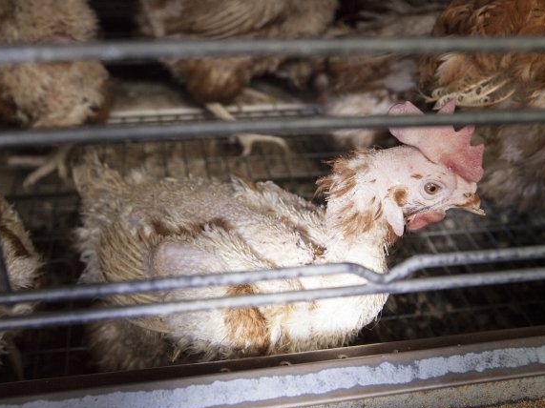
1. What distance is the white hen at (263,241) from the camera at? Tell me briefly.
Looks like 21.6 inches.
